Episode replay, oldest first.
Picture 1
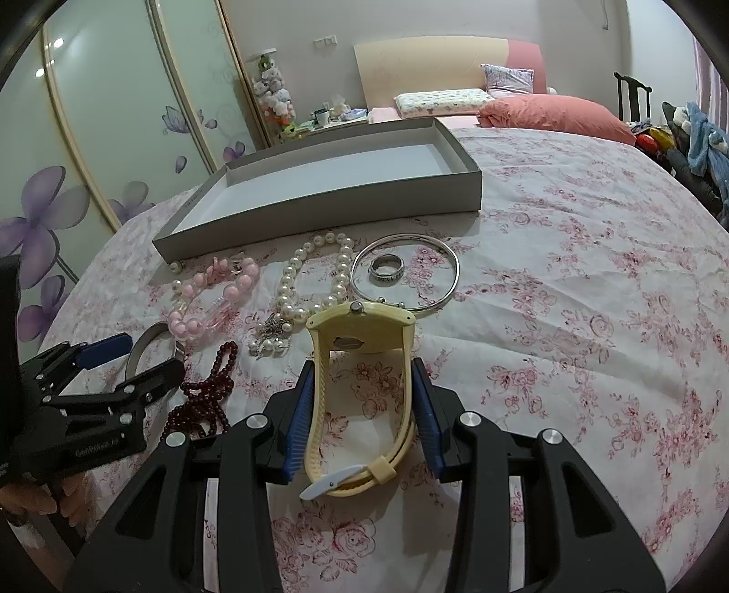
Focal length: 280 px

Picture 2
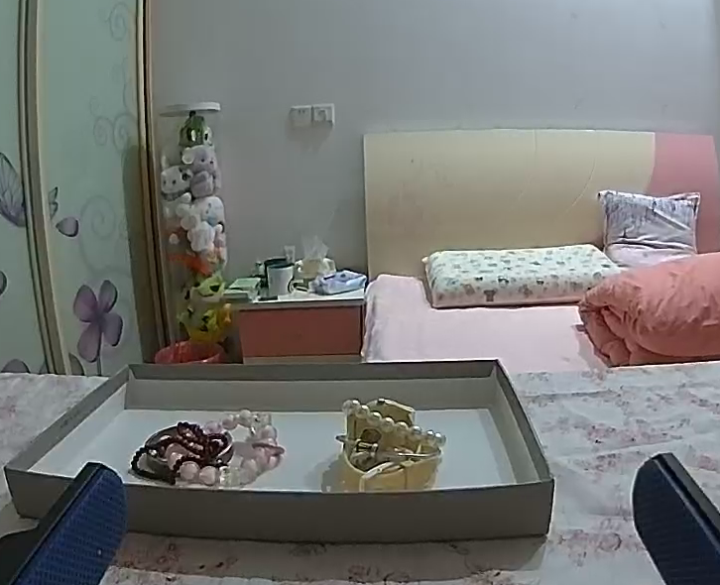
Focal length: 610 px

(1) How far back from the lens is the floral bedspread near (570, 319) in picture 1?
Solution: roughly 5.0 inches
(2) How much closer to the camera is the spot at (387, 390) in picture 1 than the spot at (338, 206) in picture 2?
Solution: 90.3 inches
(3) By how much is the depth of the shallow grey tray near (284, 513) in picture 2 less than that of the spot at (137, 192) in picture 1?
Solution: 21.4 inches
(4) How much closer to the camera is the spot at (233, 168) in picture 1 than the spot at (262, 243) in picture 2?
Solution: 81.9 inches
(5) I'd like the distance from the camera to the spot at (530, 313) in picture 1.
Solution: roughly 5.3 inches
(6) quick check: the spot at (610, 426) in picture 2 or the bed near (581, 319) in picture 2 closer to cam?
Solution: the spot at (610, 426) in picture 2
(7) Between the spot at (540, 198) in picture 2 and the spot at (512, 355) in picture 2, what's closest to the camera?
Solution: the spot at (512, 355) in picture 2
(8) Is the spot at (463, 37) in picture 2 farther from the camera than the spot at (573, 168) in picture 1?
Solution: yes
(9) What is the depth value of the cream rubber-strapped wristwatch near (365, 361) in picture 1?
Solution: roughly 5.5 inches
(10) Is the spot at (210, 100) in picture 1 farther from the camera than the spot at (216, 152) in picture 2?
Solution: no
